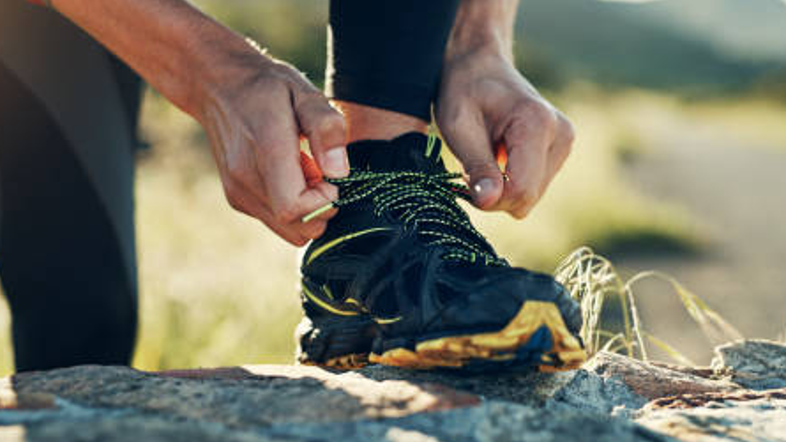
[request] Can you tell how far the black running shoe at pixel <424, 278> is from the camera? Tell me briefly.
[reply] The black running shoe at pixel <424, 278> sits about 727 mm away.
